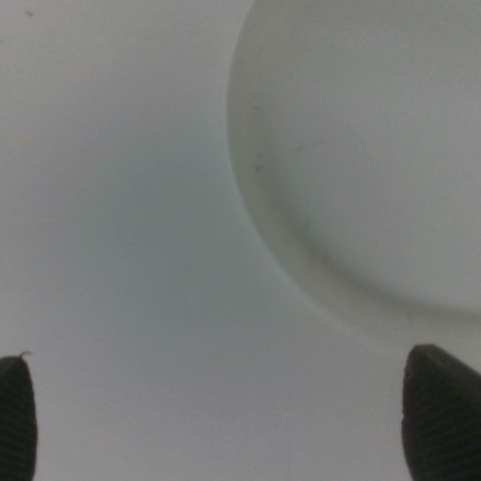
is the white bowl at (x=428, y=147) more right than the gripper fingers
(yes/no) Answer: Yes.
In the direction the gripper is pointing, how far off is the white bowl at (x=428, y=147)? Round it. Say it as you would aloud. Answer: Fourteen centimetres.
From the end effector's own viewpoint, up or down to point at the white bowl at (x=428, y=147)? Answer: Up.
